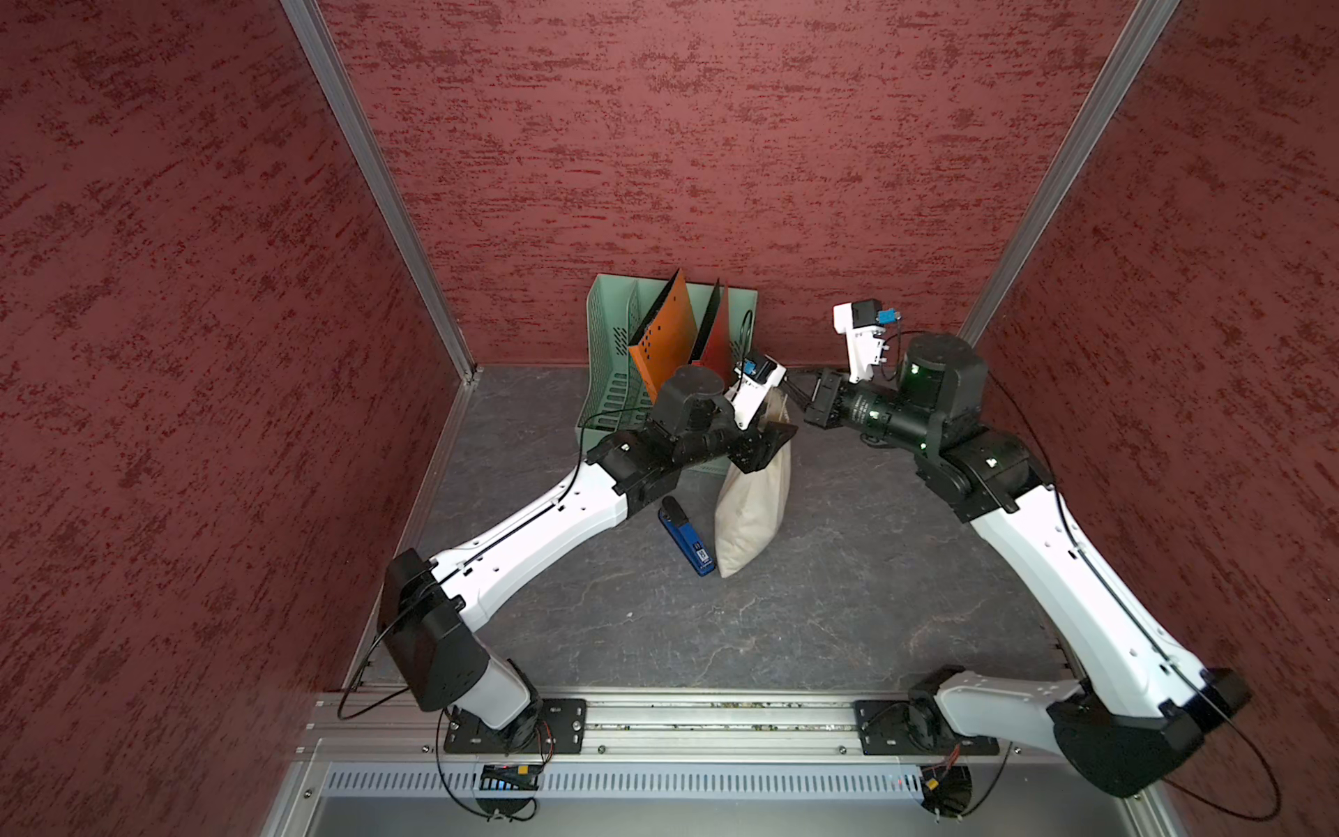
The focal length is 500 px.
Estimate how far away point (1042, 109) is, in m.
0.823
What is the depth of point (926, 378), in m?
0.468
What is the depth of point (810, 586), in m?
0.898
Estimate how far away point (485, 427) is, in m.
1.133
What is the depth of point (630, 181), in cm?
90.6
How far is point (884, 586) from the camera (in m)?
0.904
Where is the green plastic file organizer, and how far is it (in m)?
(616, 307), 1.050 m
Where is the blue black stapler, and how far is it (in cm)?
(684, 534), 91.3 cm
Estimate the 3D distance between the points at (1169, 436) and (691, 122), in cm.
85.0
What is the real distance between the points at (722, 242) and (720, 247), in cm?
1.2
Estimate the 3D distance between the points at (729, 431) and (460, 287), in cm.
78.2
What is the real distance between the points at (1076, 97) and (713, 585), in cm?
100.1
